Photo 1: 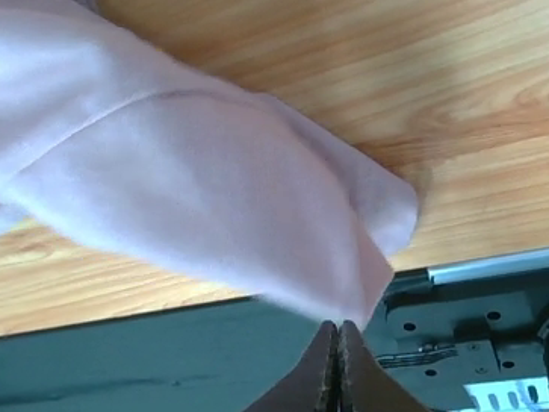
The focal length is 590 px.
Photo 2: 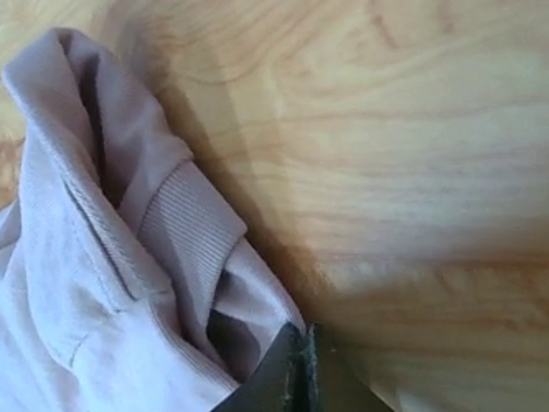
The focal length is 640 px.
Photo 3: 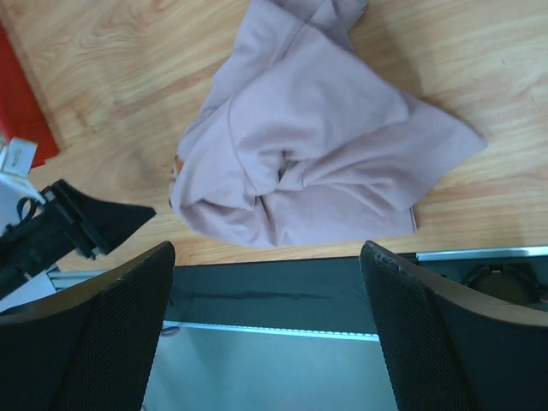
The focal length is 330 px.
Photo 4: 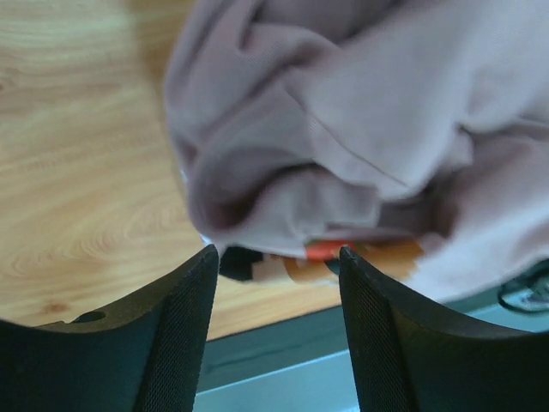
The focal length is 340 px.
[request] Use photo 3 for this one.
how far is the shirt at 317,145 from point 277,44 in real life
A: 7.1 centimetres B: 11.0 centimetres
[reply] B
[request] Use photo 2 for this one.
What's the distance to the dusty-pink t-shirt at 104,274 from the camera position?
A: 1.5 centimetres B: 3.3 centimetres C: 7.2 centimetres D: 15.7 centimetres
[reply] D
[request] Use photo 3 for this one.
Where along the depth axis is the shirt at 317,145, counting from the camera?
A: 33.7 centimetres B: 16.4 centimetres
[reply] A
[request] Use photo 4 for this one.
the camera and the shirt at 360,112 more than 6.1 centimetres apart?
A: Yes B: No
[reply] A
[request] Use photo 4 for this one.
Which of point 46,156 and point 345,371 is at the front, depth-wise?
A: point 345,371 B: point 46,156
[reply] B
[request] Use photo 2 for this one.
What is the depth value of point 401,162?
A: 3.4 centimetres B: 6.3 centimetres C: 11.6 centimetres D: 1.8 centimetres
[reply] C
